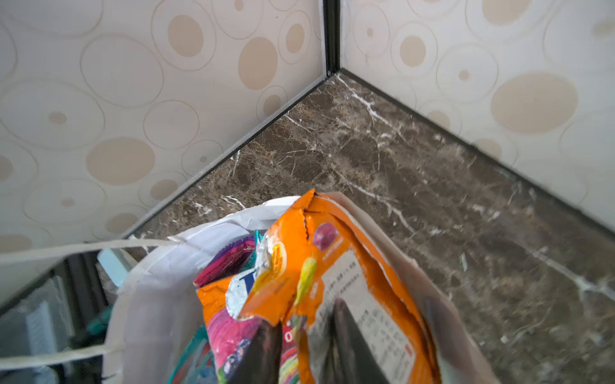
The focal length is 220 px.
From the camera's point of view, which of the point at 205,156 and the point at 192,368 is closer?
the point at 192,368

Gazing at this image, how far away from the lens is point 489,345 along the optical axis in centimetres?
30.4

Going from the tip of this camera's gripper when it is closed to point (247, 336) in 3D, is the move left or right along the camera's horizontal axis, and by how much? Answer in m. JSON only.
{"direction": "left", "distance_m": 0.037}

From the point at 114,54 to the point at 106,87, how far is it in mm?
51

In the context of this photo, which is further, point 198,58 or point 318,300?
point 198,58

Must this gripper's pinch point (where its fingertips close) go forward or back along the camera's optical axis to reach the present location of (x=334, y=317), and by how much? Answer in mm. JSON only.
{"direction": "back", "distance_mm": 17}

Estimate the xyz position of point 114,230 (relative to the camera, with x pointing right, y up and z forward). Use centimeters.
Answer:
(-44.3, -8.7, 49.2)

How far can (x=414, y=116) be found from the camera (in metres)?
0.497

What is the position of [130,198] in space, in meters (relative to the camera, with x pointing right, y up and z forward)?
(-0.391, -0.019, 0.474)

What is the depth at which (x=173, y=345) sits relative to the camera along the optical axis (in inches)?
6.55

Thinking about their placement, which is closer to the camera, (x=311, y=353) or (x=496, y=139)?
(x=311, y=353)

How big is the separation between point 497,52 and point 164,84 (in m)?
0.570

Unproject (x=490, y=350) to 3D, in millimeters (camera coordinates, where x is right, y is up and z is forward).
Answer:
(257, -212, 301)

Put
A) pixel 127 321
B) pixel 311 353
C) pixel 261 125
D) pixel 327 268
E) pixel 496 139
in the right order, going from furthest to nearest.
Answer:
pixel 261 125
pixel 496 139
pixel 127 321
pixel 327 268
pixel 311 353

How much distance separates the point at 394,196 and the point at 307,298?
378 millimetres

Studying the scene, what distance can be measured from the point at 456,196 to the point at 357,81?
1.174ft

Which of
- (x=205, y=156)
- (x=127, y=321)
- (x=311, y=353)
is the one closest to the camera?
(x=311, y=353)

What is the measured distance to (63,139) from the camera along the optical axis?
1.117 ft

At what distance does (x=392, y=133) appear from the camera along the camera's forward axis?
48.3 cm

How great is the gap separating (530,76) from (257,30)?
1.592 ft

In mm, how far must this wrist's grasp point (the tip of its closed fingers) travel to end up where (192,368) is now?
109

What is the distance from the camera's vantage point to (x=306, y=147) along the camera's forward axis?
0.497m

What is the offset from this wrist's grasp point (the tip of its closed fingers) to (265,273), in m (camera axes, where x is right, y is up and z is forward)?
(-0.018, 0.014, 0.005)

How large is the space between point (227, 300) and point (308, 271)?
92 millimetres

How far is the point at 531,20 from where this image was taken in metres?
0.299

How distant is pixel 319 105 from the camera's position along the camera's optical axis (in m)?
0.549

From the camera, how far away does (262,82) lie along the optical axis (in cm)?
52.8
